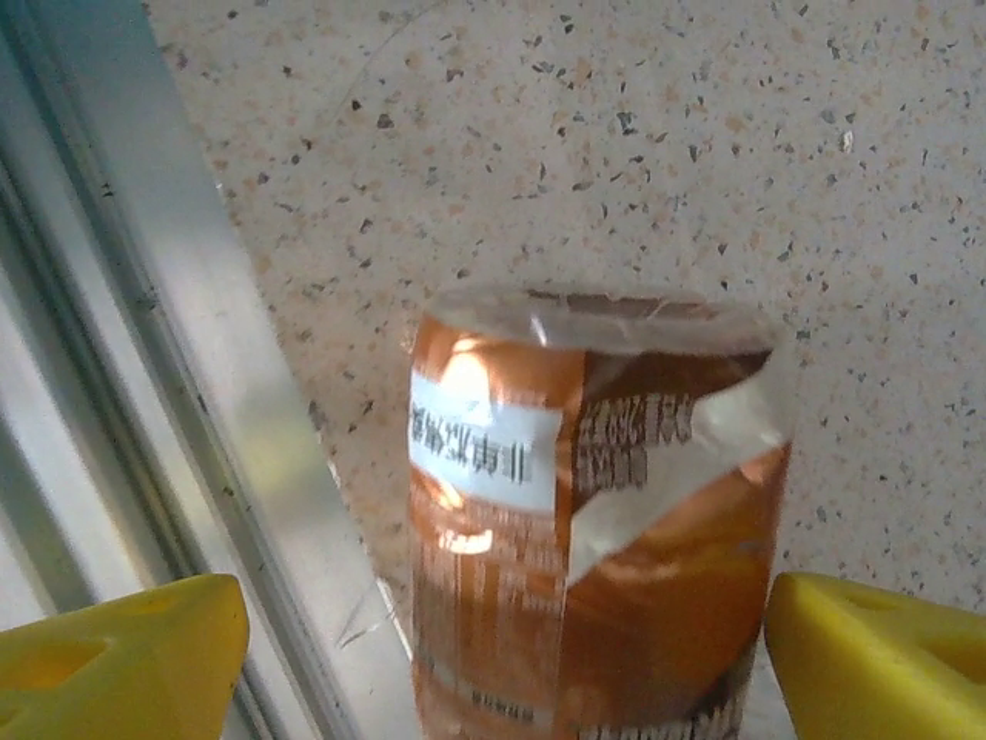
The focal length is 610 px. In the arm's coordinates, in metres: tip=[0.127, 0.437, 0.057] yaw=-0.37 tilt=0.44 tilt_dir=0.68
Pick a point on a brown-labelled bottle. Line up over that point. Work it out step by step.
Brown-labelled bottle: pixel (587, 507)
Where the gripper would land: (504, 600)
Error right in the image: about 0.006 m
Error up in the image: about 0.020 m
Image right, in the arm's axes = (cos(yaw), sin(yaw)) = (cos(-0.37), sin(-0.37)) = (0.932, -0.362)
Image up, in the arm's axes = (-sin(yaw), cos(yaw)) = (0.362, 0.932)
Move = error right * image right + error up * image up = 0.006 * (0.932, -0.362) + 0.020 * (0.362, 0.932) = (0.013, 0.016) m
Goal = tip + move = (0.127, 0.437) + (0.013, 0.016) = (0.140, 0.453) m
Distance to move = sqrt(0.013^2 + 0.016^2) = 0.021 m
Lined up before the move (within 0.02 m)? 0.021 >= 0.02, so no
